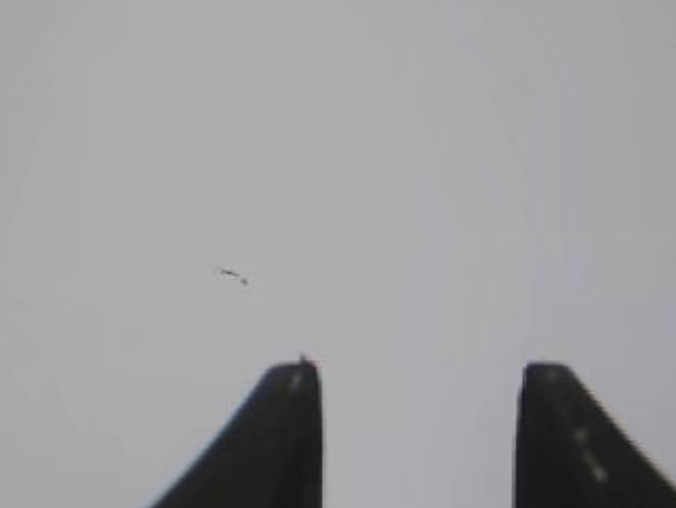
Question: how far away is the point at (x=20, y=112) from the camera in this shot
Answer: 42.7 cm

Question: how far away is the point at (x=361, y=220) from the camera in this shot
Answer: 38.3 cm

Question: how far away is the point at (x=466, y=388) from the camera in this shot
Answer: 34.1 cm

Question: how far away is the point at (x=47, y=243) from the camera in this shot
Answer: 38.8 cm

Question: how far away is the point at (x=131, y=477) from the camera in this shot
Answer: 33.5 cm

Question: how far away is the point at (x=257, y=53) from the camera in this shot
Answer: 43.7 cm

